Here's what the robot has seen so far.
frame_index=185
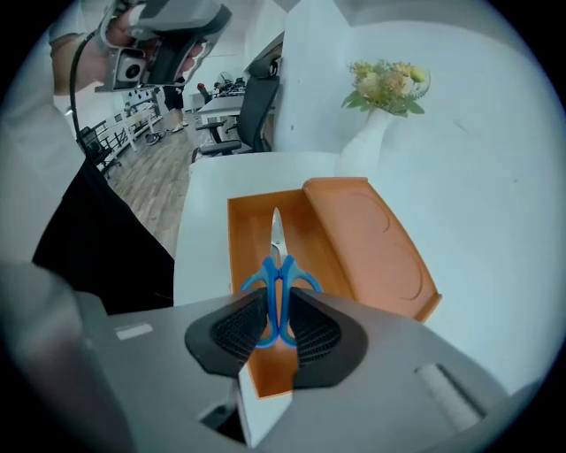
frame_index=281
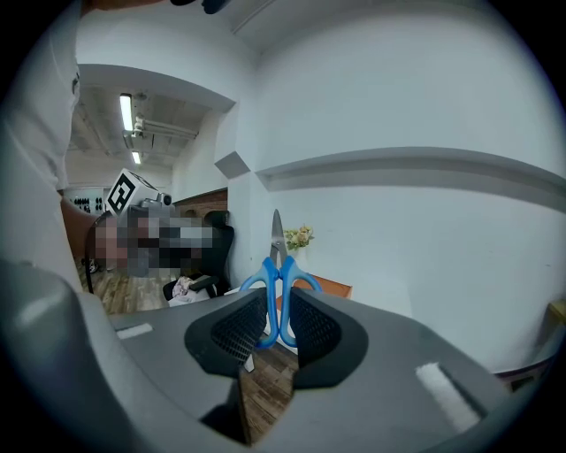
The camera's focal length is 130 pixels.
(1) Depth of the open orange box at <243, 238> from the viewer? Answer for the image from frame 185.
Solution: 220 millimetres.
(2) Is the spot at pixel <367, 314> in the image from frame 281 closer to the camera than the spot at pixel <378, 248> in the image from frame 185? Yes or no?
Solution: Yes.
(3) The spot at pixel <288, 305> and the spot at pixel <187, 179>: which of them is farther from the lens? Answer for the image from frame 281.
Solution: The spot at pixel <187, 179>.
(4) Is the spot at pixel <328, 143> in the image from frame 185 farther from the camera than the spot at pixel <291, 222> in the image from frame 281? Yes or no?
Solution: No.
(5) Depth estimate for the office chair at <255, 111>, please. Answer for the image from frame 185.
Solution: 738 millimetres.
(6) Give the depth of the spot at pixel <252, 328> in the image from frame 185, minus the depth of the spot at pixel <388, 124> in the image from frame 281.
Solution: -361 millimetres.
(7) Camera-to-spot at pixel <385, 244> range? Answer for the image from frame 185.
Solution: 166 millimetres.
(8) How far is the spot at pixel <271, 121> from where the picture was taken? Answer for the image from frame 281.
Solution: 907 millimetres.
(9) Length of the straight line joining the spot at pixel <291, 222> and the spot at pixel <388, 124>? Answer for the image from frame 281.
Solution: 882 millimetres.
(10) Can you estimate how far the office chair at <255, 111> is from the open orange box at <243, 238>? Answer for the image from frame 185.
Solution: 952 millimetres.
